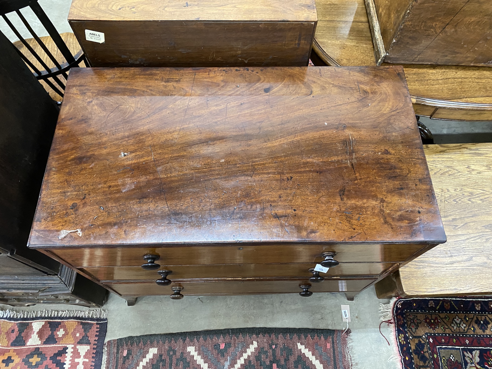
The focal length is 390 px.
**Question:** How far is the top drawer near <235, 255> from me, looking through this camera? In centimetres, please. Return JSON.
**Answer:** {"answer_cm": 90.6}

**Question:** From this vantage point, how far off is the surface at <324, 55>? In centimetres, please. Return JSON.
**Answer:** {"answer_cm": 123.4}

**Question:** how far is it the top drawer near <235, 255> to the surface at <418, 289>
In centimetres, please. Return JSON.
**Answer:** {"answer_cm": 59.2}

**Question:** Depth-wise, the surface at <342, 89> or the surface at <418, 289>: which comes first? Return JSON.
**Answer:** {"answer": "surface at <342, 89>"}

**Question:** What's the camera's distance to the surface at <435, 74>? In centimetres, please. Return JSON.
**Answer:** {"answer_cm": 115.2}

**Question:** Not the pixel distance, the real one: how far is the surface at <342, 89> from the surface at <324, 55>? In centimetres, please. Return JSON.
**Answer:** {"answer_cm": 32.5}

